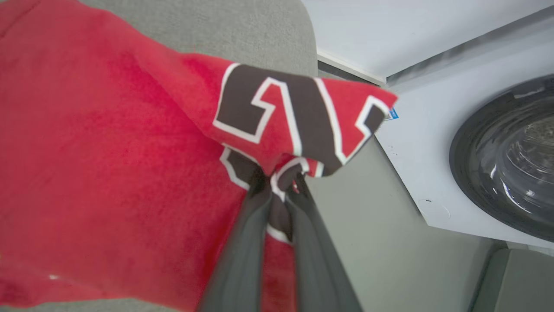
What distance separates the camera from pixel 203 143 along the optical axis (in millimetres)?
136

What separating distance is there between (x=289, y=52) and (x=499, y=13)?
56.8 centimetres

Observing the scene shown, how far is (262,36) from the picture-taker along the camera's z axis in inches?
8.84

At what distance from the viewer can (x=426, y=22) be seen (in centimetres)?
49.2

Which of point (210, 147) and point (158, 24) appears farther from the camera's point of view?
point (158, 24)

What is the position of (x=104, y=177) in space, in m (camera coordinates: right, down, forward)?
(-0.099, 0.014, 0.120)

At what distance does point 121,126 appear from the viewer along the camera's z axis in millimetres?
126

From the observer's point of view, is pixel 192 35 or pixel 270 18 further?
pixel 270 18

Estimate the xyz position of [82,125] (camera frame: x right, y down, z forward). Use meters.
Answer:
(-0.111, -0.016, 0.119)

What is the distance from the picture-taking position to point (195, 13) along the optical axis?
0.19 m

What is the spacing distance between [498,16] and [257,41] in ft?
2.01

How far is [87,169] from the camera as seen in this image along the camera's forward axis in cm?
11.8

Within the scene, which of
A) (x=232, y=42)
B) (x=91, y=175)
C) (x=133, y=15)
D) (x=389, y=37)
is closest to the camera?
(x=91, y=175)

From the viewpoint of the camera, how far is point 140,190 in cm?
12.5

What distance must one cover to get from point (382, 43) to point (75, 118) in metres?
0.69

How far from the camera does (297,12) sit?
0.883ft

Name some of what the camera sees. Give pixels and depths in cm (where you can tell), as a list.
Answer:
- garment (108, 151): 12.3 cm
- dark round door (506, 156)
- white washing machine (433, 143)

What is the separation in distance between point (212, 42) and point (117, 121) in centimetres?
11.2
